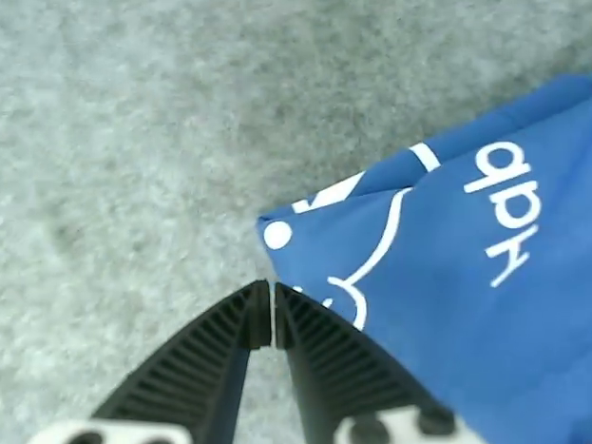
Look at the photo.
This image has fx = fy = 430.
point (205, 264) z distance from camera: 16.2 cm
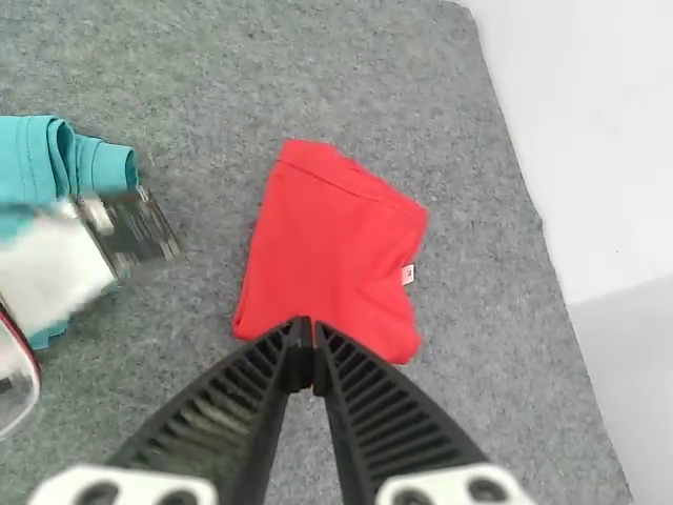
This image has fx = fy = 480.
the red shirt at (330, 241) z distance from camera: 35.5 cm
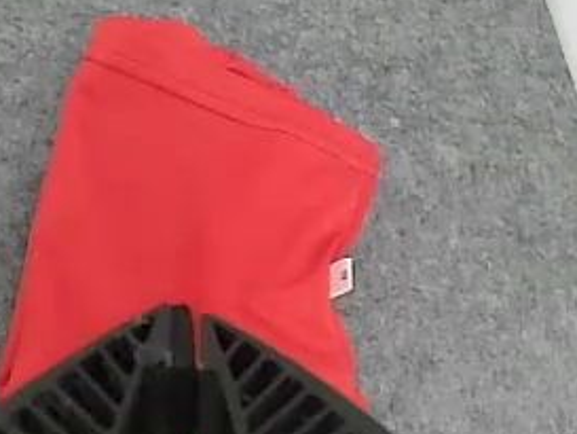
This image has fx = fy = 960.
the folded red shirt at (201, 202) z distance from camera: 36.7 cm
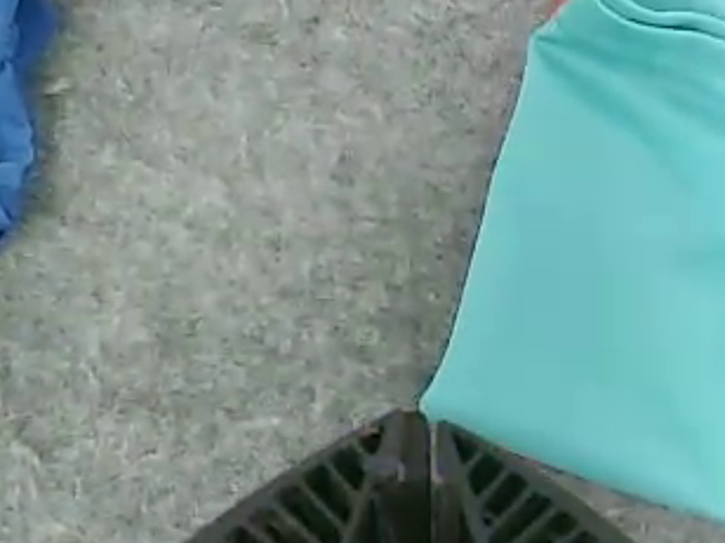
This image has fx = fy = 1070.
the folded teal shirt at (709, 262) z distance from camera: 31.7 cm
